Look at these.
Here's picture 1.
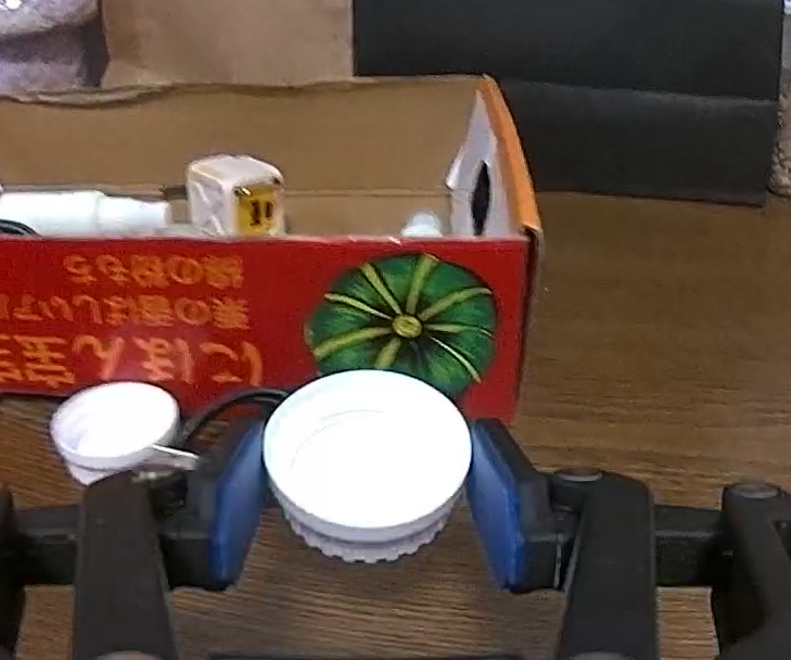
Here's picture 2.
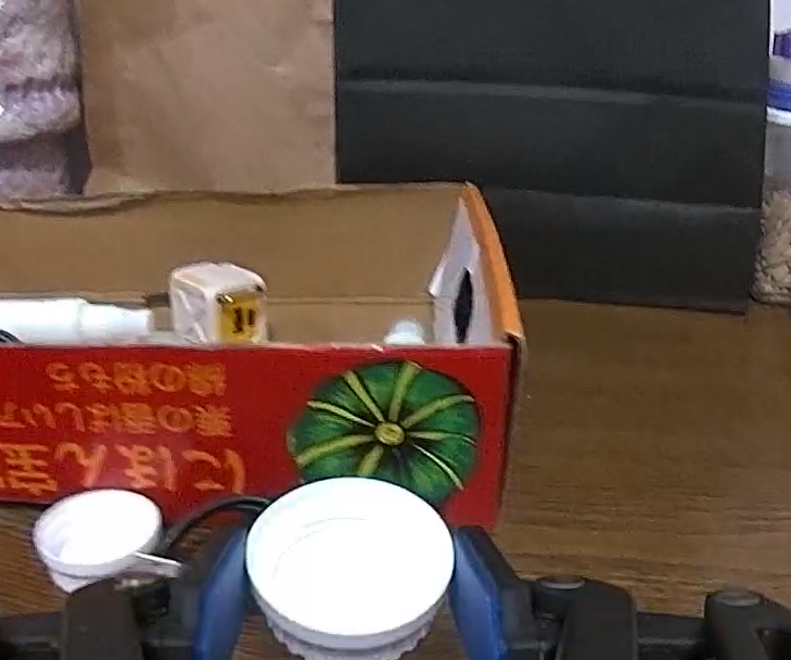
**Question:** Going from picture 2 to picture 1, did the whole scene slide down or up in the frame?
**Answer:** Up.

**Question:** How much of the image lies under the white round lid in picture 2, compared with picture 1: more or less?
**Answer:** Less.

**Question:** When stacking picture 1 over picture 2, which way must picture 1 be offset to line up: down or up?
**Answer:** Down.

